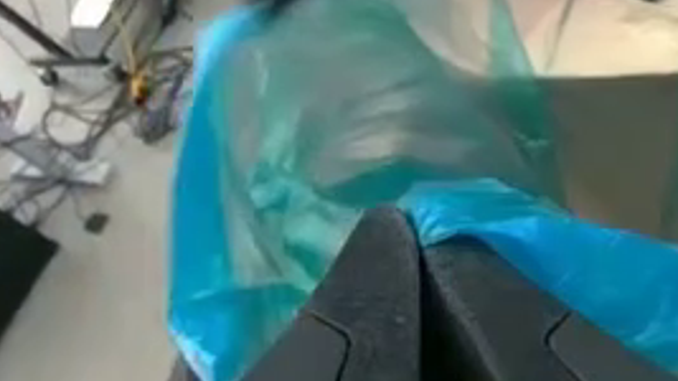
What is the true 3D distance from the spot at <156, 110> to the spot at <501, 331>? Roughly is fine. roughly 280 centimetres
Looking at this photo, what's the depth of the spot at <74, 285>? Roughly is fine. roughly 249 centimetres
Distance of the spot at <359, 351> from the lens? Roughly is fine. roughly 7 centimetres
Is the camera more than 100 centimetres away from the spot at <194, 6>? yes
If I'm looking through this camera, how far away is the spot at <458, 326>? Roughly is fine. roughly 8 centimetres
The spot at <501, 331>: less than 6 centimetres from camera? no
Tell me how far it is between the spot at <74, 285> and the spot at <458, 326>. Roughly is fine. roughly 256 centimetres
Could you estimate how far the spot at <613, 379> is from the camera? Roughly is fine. roughly 6 centimetres
